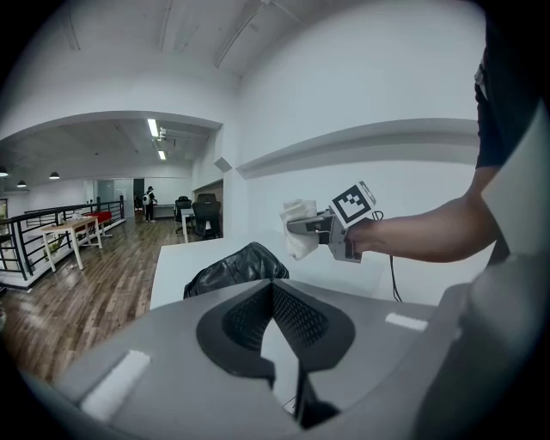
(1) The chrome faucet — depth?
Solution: chrome faucet not found
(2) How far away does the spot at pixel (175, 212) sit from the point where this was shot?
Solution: ~135.4 in
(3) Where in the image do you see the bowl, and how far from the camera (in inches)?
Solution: can't see any bowl
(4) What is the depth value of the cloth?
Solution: ~12.1 in
